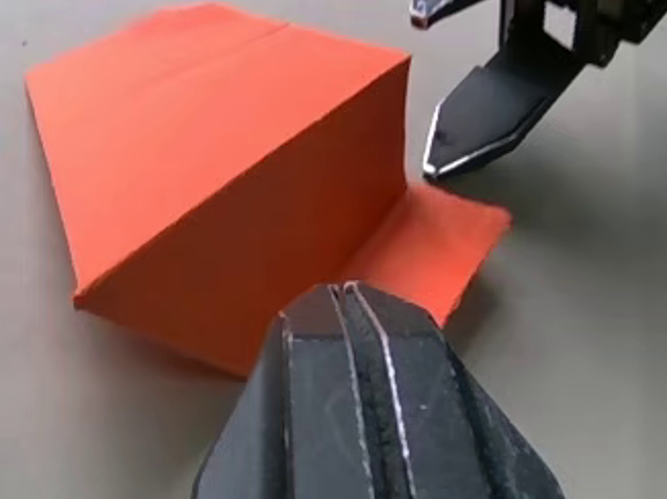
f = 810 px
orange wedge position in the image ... 217,189
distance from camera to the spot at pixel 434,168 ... 235 millimeters
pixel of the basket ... not found
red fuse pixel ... can't see any red fuse
